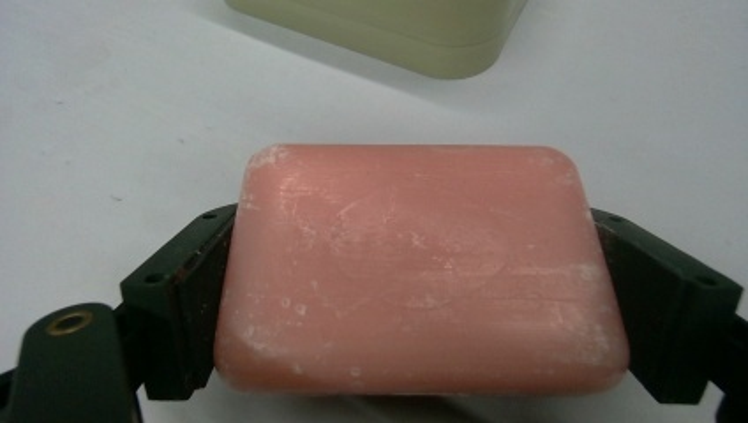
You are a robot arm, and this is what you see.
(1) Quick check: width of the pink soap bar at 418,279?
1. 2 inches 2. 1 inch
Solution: 1
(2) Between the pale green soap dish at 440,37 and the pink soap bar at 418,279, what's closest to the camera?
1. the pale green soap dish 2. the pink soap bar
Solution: 2
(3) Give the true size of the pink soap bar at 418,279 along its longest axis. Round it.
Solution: 3 inches
